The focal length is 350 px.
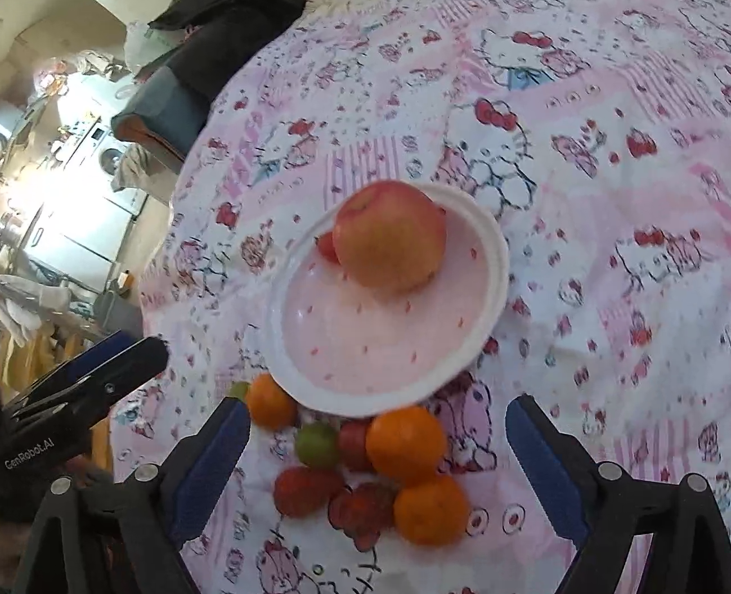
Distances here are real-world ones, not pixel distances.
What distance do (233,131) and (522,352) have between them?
0.50 meters

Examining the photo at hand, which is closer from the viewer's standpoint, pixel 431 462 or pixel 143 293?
pixel 431 462

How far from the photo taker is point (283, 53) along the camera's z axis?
1.833 ft

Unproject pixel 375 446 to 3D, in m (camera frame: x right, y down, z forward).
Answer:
(0.005, 0.078, 0.170)

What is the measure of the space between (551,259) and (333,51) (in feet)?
1.78

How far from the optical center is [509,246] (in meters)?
0.23

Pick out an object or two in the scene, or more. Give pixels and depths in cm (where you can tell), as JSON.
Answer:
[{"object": "white-rimmed pink plate", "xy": [481, 326], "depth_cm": 19.8}, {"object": "chair", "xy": [211, 34], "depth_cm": 66.4}, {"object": "small red tomato", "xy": [325, 244]}, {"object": "red apple", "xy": [390, 236], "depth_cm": 21.8}, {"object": "green fruit", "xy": [317, 444], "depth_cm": 20.4}]

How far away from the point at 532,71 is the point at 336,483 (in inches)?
16.15

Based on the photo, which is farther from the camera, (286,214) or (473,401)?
(286,214)

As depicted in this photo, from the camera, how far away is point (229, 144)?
458 mm

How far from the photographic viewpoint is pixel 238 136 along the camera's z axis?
458 mm

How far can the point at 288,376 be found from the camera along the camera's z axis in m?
0.24

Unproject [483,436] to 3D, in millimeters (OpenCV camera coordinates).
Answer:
(69, 82, 183)

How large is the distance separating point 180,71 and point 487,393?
789 mm

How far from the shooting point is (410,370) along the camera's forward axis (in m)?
0.23

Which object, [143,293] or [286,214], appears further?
[143,293]

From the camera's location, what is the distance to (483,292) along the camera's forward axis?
0.22 metres

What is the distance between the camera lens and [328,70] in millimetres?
473
